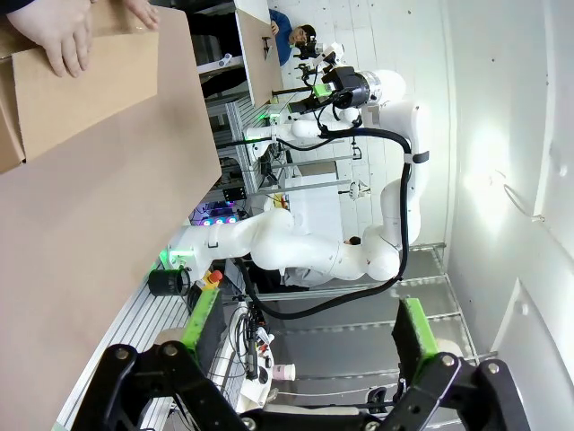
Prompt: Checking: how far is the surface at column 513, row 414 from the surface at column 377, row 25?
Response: 3085 millimeters

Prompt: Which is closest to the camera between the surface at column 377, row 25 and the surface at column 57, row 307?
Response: The surface at column 57, row 307

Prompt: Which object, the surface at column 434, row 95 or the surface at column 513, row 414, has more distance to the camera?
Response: The surface at column 434, row 95

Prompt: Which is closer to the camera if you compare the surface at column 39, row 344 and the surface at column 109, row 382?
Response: The surface at column 109, row 382

